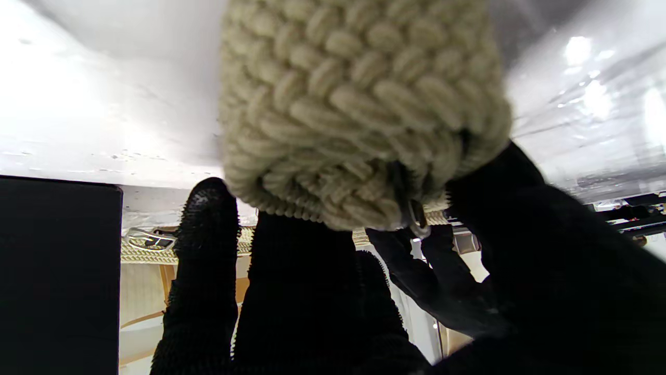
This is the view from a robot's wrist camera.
**As seen in the photo, which lies farther from the camera: the box seen at 57,271 or the point at 589,19? Use a full sentence.**
Of the box seen at 57,271 and the point at 589,19, the one farther from the camera is the box seen at 57,271.

**How far away from the viewer does the point at 101,335 sit? In inches, please. Use a full sentence.**
In this image, the depth of the point at 101,335 is roughly 4.8 inches.

**how far is the box seen at 57,271 from the point at 589,19 in real life
In inches, please. Reply in plain English.**
Straight-line distance, the point at 589,19 to the box seen at 57,271: 7.7 inches.

**i need the depth for the point at 44,358
In inches, please. Use a full sentence.**
In camera coordinates, the point at 44,358 has a depth of 4.2 inches.

**Which object, the point at 137,210 or the point at 395,103, has more distance to the camera? Use a full sentence.**
In this photo, of the point at 137,210 and the point at 395,103, the more distant one is the point at 137,210.

**Relative to the camera, is the point at 69,357 farther off than the point at 580,17? Yes or no?**
yes

